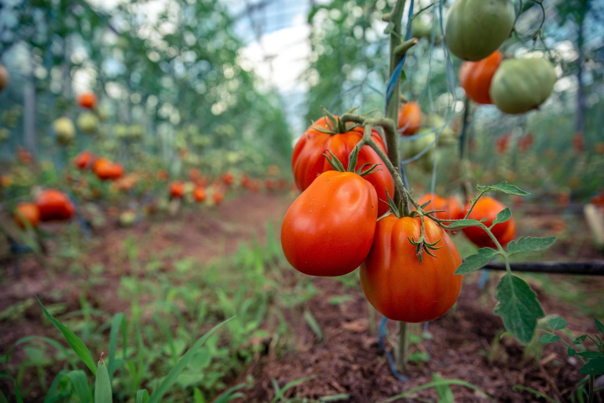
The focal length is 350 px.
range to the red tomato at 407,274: 0.289 m
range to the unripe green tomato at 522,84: 0.428 m
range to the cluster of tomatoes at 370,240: 0.299 m
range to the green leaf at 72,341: 0.346 m
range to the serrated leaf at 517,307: 0.248 m
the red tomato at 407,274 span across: 0.087 m
